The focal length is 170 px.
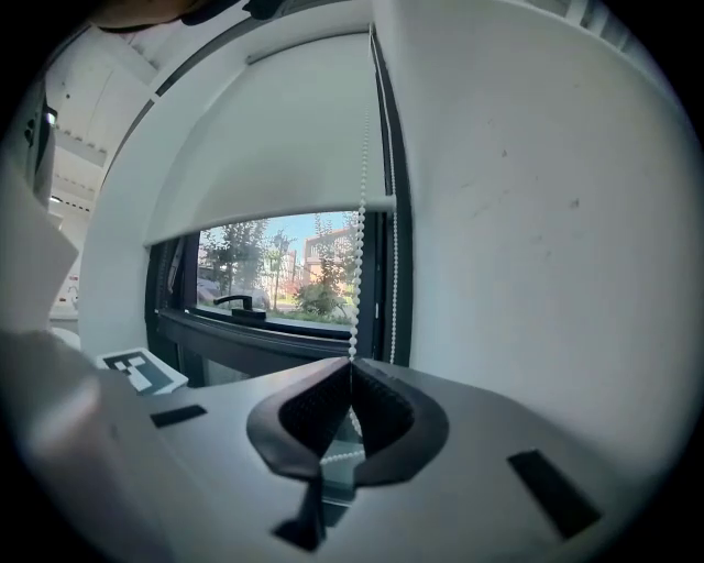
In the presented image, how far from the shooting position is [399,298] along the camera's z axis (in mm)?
213

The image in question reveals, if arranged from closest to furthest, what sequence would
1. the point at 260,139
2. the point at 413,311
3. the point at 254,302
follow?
the point at 413,311 → the point at 260,139 → the point at 254,302

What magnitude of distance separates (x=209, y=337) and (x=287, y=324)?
19.2 cm

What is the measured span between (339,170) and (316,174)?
3.9cm

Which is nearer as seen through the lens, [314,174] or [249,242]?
[314,174]

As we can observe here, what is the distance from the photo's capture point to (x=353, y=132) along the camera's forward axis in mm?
248

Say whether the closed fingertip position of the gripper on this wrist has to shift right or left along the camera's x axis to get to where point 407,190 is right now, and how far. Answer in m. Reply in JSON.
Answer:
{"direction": "right", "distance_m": 0.089}

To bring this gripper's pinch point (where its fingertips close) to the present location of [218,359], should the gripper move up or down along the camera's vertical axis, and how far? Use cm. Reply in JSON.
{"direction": "down", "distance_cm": 12.9}

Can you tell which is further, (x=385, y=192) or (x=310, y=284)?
(x=310, y=284)

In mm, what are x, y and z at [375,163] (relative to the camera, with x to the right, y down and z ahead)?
(36, -188, 236)

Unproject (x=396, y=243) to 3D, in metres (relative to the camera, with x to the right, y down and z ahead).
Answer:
(0.060, -0.049, 0.222)

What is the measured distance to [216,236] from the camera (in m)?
0.45

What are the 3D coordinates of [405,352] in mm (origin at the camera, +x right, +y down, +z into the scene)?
(69, 97, 204)

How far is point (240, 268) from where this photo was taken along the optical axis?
427 millimetres

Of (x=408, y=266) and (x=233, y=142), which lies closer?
(x=408, y=266)

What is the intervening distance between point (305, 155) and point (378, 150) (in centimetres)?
13.2

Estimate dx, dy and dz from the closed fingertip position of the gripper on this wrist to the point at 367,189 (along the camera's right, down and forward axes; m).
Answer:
(0.029, -0.190, 0.128)

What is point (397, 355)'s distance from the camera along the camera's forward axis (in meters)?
0.20

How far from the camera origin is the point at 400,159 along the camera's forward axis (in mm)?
234

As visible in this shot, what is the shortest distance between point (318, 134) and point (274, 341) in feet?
1.31

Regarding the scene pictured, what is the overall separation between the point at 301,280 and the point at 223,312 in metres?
0.27

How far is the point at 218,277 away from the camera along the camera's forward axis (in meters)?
0.44

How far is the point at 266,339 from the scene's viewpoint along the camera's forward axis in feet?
0.91

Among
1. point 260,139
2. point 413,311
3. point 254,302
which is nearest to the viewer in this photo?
point 413,311

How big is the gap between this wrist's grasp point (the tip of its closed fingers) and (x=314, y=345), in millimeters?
182

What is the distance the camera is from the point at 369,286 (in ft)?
0.85

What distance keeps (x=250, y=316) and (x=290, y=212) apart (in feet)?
1.01
